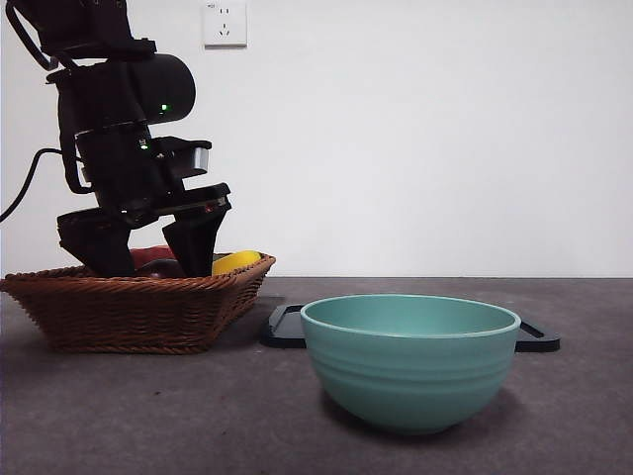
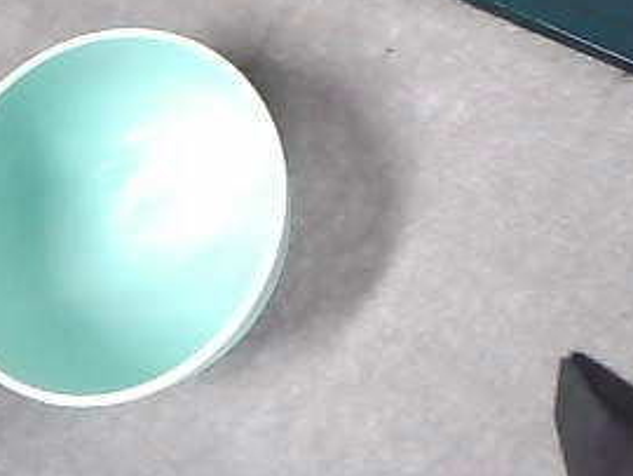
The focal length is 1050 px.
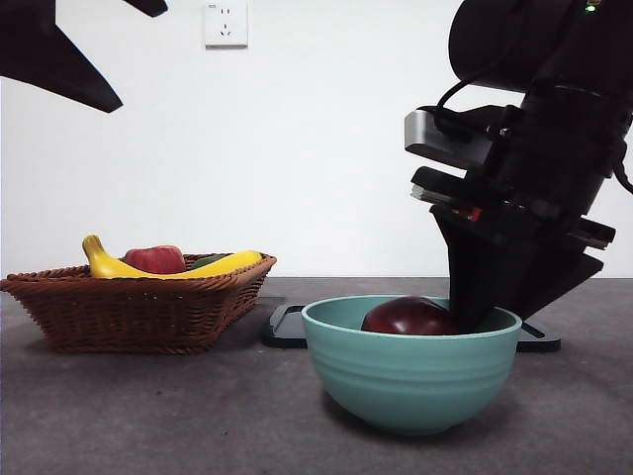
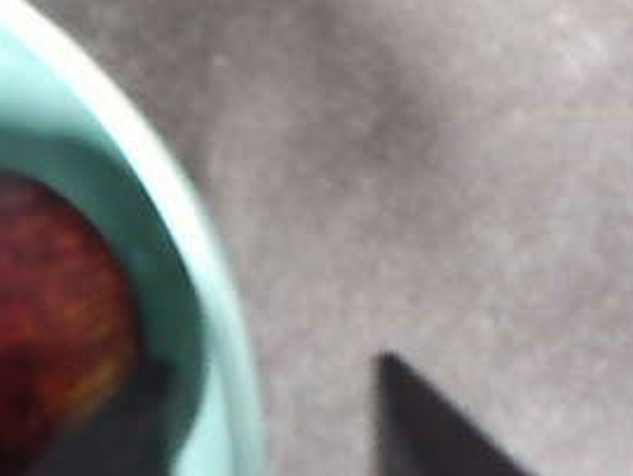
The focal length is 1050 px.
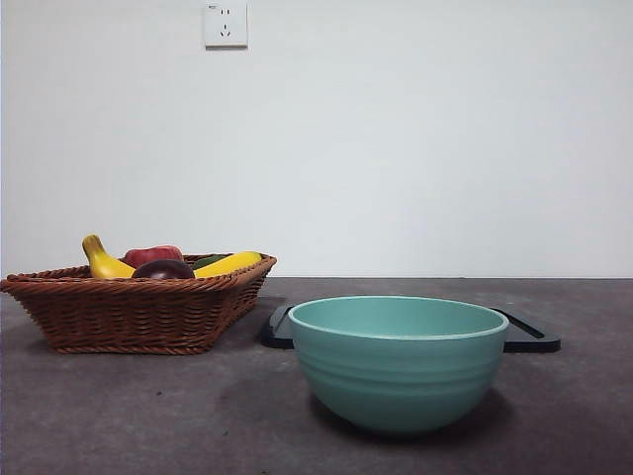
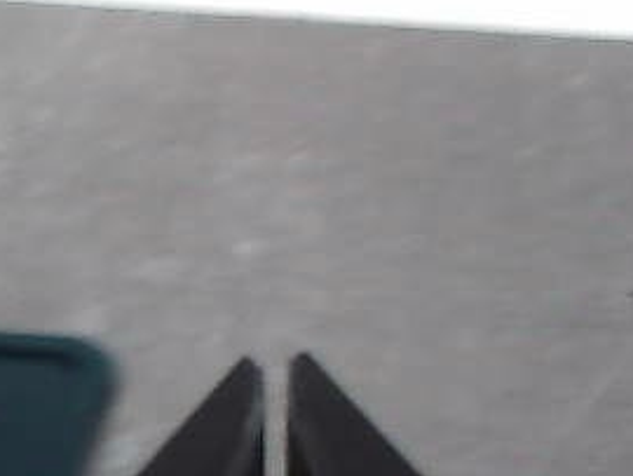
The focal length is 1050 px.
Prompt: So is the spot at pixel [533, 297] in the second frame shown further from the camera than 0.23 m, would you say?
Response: yes

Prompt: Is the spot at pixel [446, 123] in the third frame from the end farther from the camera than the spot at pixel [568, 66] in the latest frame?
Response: no

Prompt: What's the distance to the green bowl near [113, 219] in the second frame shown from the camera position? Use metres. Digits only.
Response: 0.386

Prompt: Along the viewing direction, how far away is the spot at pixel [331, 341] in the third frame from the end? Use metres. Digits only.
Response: 0.156

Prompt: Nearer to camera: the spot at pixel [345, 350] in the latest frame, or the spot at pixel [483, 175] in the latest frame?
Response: spot at pixel [345, 350] in the latest frame

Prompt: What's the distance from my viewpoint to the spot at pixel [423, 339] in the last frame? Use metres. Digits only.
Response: 0.471

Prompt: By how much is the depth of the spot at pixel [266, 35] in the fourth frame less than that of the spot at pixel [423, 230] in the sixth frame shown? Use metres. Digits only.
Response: 0.383

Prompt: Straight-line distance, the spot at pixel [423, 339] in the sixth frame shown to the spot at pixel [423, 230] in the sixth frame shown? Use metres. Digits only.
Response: 0.081

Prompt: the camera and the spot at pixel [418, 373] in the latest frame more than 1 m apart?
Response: no

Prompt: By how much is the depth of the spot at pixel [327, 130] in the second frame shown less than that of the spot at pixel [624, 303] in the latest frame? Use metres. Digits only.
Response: 0.126

